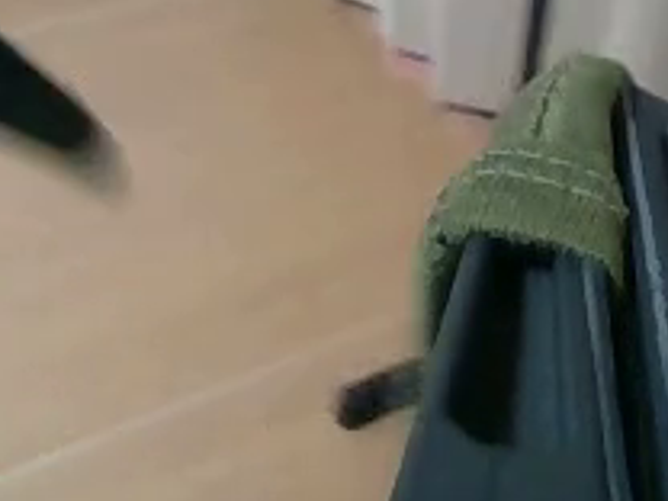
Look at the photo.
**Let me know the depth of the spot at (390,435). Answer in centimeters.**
approx. 111.9cm

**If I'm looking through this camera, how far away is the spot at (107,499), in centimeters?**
approx. 110.6cm

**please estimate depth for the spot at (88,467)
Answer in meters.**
approx. 1.130m

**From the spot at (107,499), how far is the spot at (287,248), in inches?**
approx. 14.2in

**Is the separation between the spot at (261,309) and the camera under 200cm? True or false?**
true

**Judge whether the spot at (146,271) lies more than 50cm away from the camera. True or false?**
true

